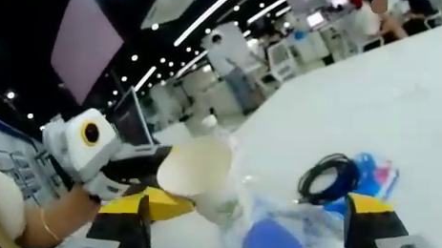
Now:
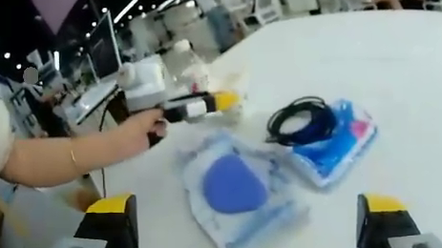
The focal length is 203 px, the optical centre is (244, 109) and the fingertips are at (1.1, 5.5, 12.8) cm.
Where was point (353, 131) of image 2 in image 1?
[376, 179]
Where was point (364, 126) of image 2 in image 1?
[386, 172]
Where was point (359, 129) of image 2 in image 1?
[382, 175]
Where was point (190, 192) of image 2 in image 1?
out of view
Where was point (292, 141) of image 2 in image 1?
[322, 199]
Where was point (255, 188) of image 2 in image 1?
[291, 245]
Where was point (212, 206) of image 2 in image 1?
out of view
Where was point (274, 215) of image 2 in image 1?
out of view
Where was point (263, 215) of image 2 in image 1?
out of view
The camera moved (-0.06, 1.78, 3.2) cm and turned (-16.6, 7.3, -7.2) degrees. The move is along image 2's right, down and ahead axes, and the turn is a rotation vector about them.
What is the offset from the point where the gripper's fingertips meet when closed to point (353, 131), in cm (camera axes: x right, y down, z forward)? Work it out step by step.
In image 1: (376, 179)
Lens distortion: too large to triangulate
Estimated depth ≈ 25.7 cm
Right of the camera ≈ 15.4 cm
Down from the camera ≈ 3.1 cm
Offset = (right, down, depth) - fingertips = (15.4, 3.1, 25.7) - (1.1, 5.5, 12.8) = (14.3, -2.4, 12.9) cm
Between the fingers? no
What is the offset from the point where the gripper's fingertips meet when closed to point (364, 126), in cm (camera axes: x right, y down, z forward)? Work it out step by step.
In image 1: (386, 172)
Lens distortion: too large to triangulate
Estimated depth ≈ 25.8 cm
Right of the camera ≈ 17.3 cm
Down from the camera ≈ 2.4 cm
Offset = (right, down, depth) - fingertips = (17.3, 2.4, 25.8) - (1.1, 5.5, 12.8) = (16.2, -3.1, 13.0) cm
Between the fingers? no
